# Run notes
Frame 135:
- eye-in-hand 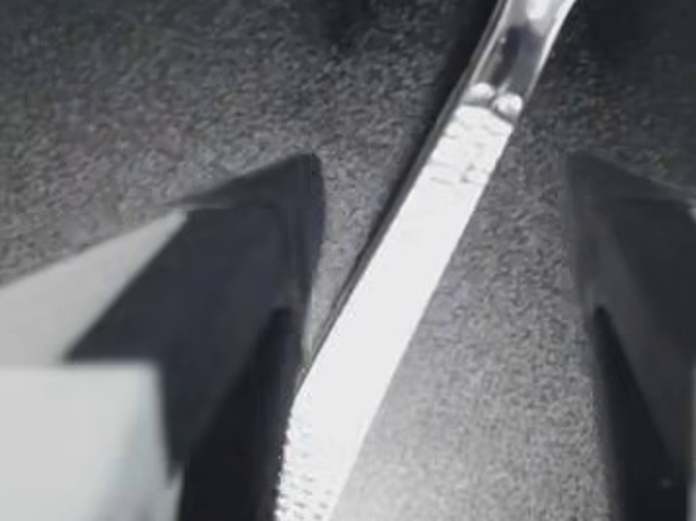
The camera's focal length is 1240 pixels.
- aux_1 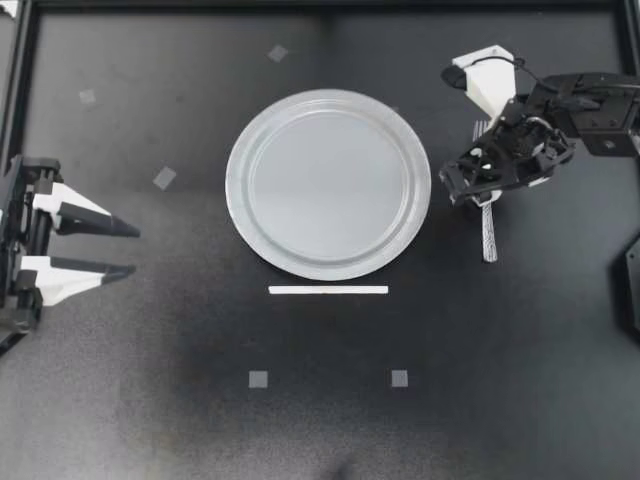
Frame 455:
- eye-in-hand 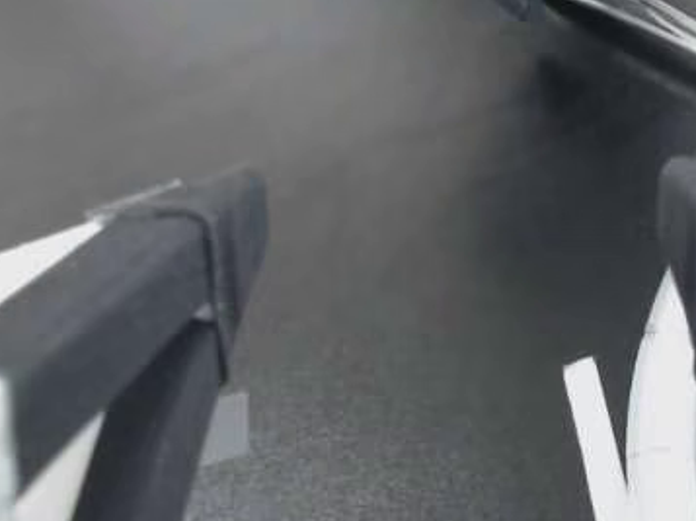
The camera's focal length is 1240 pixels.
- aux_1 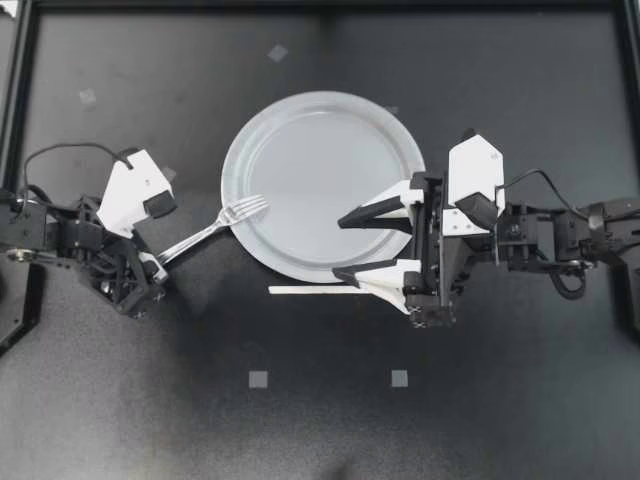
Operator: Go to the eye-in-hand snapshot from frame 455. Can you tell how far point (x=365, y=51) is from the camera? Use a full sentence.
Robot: From the lens, point (x=365, y=51) is about 0.456 m away.
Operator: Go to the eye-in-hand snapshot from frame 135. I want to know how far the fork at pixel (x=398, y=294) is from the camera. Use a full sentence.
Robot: The camera is separated from the fork at pixel (x=398, y=294) by 0.193 m.
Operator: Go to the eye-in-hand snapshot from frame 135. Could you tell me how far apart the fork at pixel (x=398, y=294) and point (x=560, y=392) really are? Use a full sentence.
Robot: A straight line from the fork at pixel (x=398, y=294) to point (x=560, y=392) would be 0.033 m long.
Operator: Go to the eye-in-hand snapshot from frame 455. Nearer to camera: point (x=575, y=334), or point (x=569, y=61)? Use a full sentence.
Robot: Comparing point (x=575, y=334) and point (x=569, y=61), the smaller distance from the camera belongs to point (x=575, y=334).
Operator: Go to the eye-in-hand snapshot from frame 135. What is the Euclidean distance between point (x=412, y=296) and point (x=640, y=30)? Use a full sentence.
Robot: The direct distance between point (x=412, y=296) and point (x=640, y=30) works out to 0.055 m.
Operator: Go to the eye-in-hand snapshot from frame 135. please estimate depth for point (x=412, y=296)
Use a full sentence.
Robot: The camera sees point (x=412, y=296) at a depth of 0.193 m.
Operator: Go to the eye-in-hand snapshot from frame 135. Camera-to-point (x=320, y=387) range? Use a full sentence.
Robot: Along the camera's viewing axis, point (x=320, y=387) is 0.205 m out.
